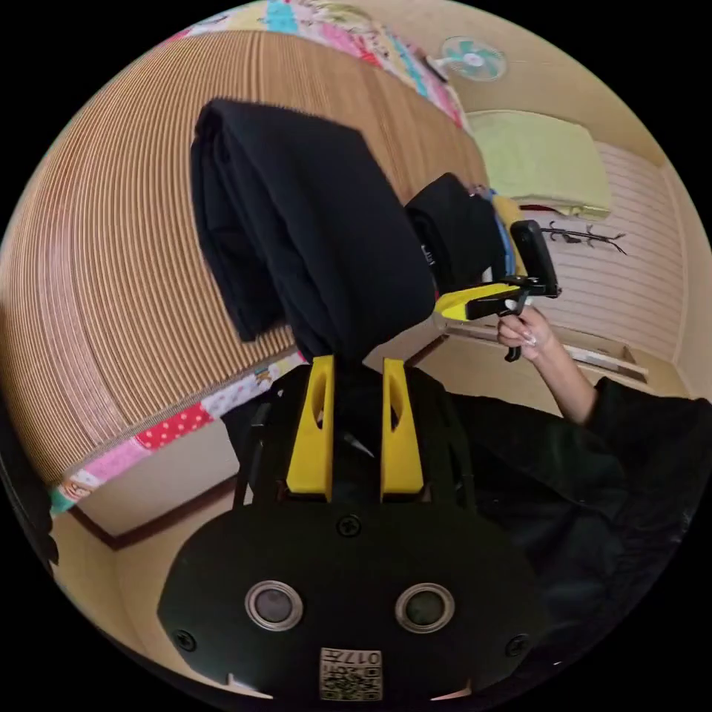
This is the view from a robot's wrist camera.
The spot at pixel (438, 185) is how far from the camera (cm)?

30.3 cm.

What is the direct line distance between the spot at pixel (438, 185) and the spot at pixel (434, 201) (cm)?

4.4 cm.

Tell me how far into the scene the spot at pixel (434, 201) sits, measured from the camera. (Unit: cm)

31.4 cm.

